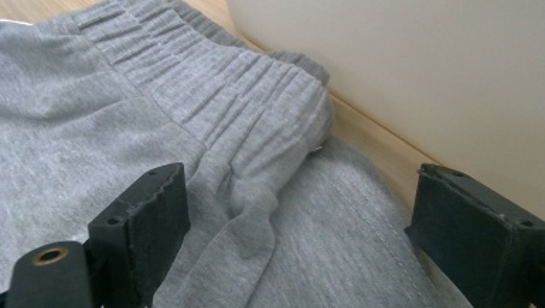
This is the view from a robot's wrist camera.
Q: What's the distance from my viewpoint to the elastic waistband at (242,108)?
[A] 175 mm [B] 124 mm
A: B
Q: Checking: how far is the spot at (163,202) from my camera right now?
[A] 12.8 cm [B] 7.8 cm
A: B
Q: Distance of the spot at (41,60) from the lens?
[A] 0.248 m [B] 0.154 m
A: B
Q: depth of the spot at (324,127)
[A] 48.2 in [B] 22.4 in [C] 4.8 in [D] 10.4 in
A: C
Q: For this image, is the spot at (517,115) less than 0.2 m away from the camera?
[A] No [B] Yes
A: B
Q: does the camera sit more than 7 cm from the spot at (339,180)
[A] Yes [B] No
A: A
